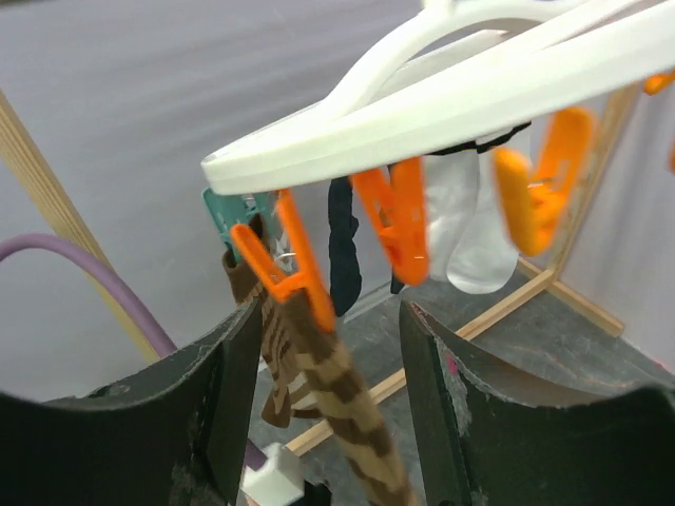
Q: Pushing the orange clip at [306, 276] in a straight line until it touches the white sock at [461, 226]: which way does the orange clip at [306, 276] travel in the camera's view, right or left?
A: Right.
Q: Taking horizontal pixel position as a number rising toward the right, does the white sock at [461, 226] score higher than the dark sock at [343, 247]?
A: Yes.
